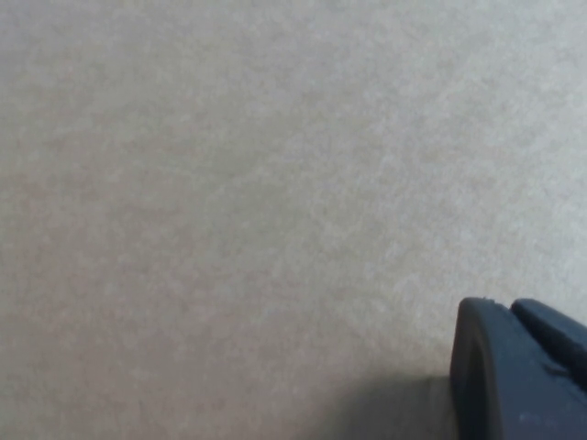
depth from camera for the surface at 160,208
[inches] roughly 5 inches
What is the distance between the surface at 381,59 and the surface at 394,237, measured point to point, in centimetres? roughly 6 centimetres
